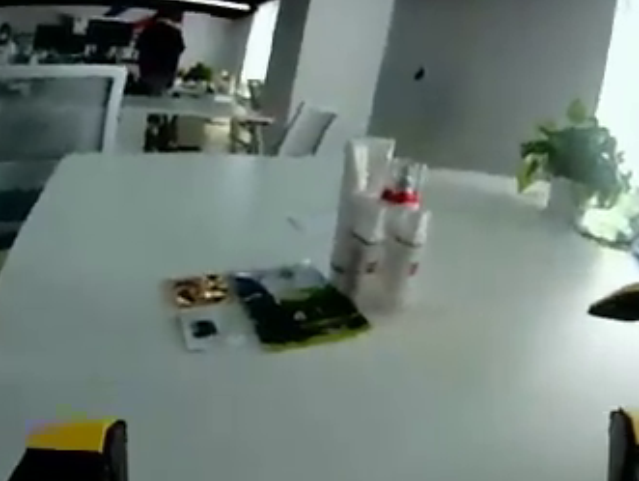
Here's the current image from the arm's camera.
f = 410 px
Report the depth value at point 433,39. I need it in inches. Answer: 128.4 inches
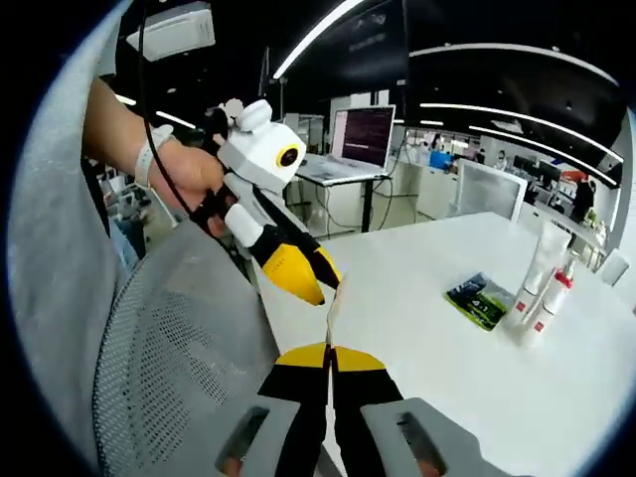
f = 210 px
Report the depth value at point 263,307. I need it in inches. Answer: 12.6 inches
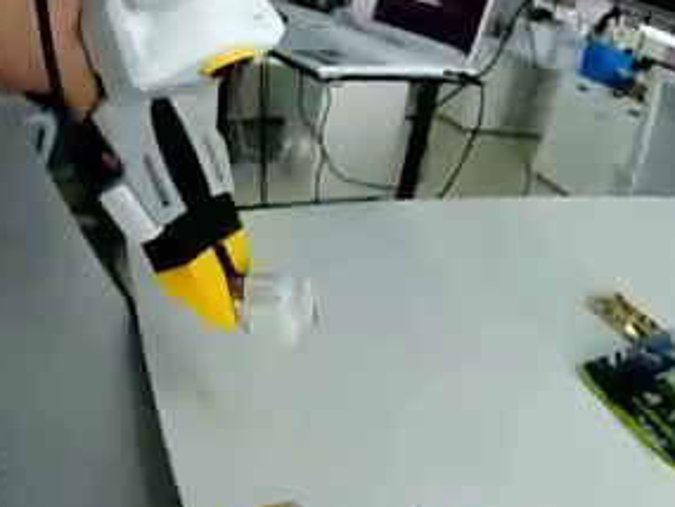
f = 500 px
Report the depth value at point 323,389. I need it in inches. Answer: 11.6 inches
